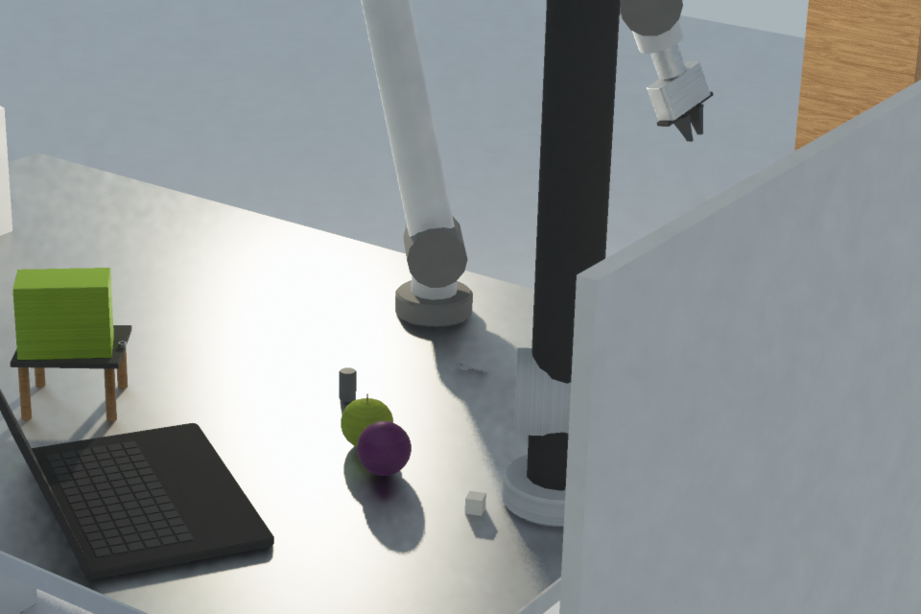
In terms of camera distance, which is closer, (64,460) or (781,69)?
(64,460)

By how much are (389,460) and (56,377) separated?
0.540m

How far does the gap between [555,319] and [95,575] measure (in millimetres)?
585

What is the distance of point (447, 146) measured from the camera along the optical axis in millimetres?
5824

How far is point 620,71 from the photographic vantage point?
6610 millimetres

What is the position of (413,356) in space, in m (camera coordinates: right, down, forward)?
(-0.066, 0.069, 2.742)

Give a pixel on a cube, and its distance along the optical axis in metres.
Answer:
[475,503], 2.320 metres

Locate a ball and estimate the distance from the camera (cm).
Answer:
[384,448], 237.4 cm

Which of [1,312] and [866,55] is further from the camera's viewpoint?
[866,55]

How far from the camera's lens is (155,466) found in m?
2.394

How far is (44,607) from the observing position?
3.413 m

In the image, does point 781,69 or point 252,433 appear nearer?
point 252,433

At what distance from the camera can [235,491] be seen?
234.0 centimetres

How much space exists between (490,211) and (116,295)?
8.142ft

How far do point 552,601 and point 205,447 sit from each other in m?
0.511

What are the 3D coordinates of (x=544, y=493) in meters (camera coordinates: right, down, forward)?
(0.098, 0.218, 2.307)

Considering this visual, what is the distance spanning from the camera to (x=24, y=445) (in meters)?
2.074

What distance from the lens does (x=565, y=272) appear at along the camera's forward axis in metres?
2.208

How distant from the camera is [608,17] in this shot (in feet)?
6.894
